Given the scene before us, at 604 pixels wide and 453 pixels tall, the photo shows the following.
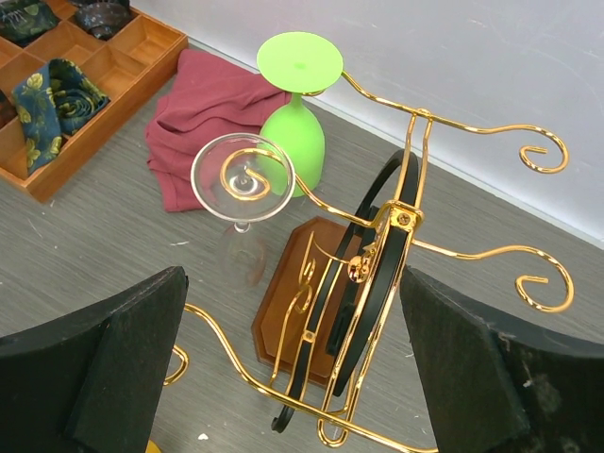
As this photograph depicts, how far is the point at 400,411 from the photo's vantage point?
1.495 ft

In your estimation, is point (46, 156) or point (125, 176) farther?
point (125, 176)

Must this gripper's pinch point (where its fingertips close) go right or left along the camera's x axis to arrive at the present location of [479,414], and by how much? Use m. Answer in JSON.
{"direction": "right", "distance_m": 0.044}

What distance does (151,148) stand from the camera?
1.726ft

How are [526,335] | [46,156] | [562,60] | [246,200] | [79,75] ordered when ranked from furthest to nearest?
[79,75], [46,156], [562,60], [246,200], [526,335]

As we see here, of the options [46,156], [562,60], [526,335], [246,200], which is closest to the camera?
[526,335]

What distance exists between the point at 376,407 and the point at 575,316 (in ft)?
1.089

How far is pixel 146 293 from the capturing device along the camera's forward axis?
0.112m

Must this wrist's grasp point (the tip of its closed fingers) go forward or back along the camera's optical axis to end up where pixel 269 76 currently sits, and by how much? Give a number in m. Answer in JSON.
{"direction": "forward", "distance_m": 0.164}

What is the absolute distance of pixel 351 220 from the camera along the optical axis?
0.263m

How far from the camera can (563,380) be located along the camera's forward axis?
58 mm

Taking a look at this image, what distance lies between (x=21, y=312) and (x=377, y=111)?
0.586 meters

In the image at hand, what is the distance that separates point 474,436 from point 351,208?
485 mm

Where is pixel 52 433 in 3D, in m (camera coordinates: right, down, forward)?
(-0.048, 0.039, 0.071)

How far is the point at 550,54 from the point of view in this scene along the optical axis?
431mm

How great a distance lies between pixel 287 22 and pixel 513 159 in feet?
1.342

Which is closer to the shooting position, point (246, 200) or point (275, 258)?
point (246, 200)

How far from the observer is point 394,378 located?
1.543ft

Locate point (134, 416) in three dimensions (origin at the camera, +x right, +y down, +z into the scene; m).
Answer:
(-0.046, 0.052, 0.104)

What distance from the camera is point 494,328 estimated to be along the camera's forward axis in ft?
0.272

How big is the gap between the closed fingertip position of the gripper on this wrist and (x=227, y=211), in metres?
0.106

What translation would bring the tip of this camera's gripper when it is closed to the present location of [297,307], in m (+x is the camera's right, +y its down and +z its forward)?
(0.003, 0.079, 0.321)

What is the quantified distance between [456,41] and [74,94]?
535 mm

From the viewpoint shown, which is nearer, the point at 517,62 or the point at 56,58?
the point at 517,62

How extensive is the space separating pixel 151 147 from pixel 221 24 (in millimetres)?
267

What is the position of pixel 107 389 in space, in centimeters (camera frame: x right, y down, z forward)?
(-4.6, 3.8, 8.9)

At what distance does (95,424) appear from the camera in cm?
8.4
